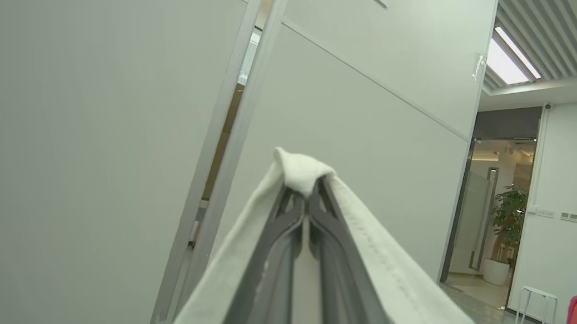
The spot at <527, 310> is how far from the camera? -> It's roughly 295.9 cm from the lens.
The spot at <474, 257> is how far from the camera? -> It's roughly 373.2 cm from the lens.
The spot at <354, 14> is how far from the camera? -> It's roughly 80.2 cm from the lens.
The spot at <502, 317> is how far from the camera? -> It's roughly 285.3 cm from the lens.
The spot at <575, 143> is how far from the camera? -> It's roughly 306.7 cm from the lens.
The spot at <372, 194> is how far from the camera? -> It's roughly 87.8 cm from the lens.
